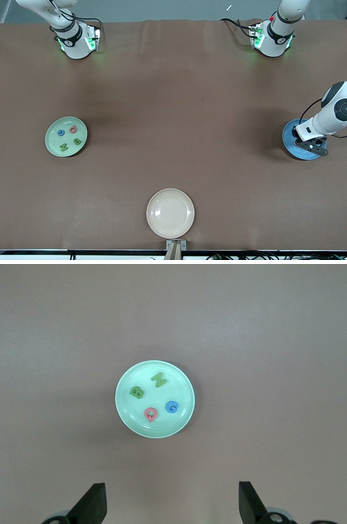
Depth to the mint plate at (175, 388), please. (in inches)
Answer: 22.6 inches
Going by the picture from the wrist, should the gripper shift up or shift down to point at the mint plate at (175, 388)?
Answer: up
